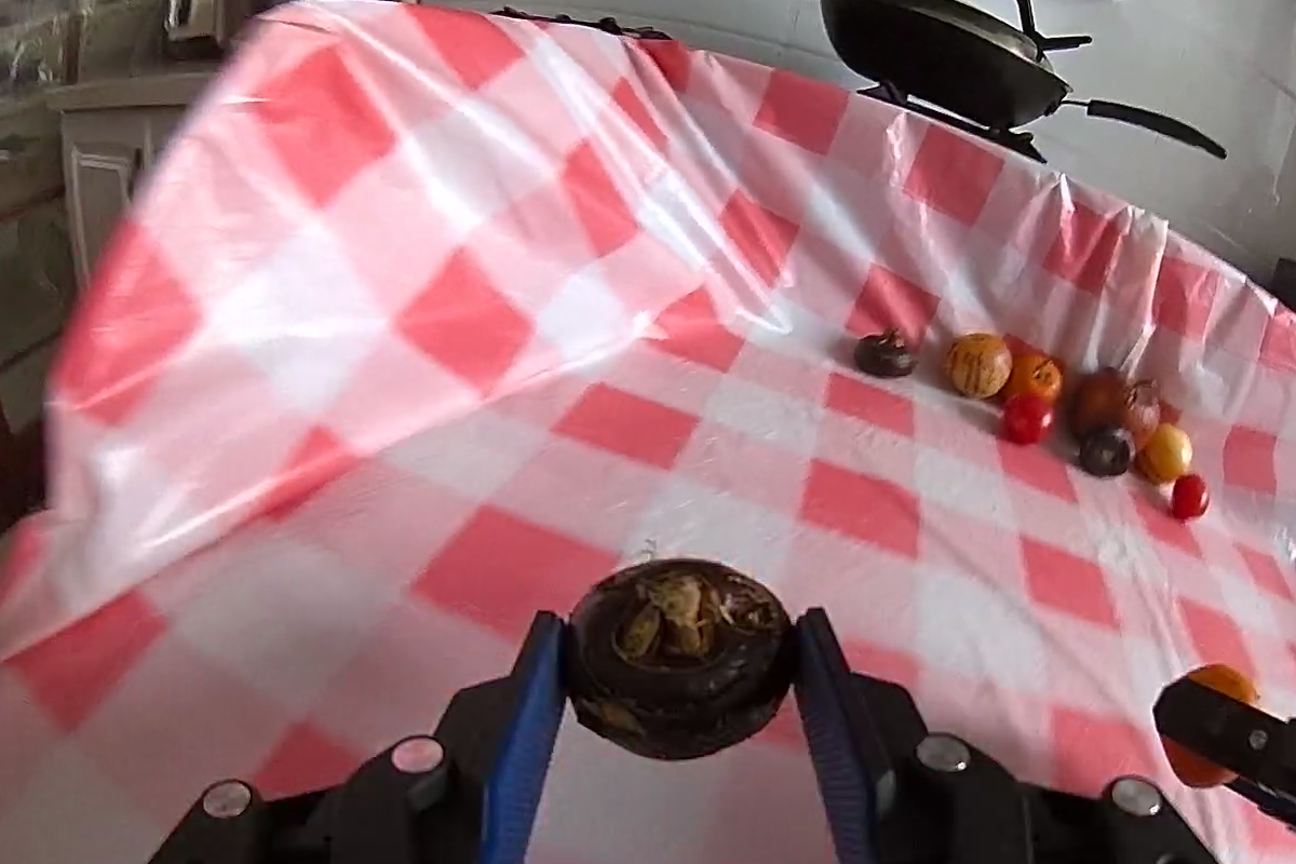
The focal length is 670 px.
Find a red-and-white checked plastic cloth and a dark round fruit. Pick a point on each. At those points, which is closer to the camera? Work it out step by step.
Red-and-white checked plastic cloth: pixel (461, 318), depth ~ 27.7 cm
Dark round fruit: pixel (677, 649), depth ~ 10.6 cm
Comparison: 10.6 < 27.7
Closer: dark round fruit
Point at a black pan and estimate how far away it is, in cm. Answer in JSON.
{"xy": [935, 50], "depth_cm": 53.9}
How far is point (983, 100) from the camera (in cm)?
57.3
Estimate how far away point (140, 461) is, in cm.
15.4
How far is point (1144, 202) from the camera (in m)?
0.836
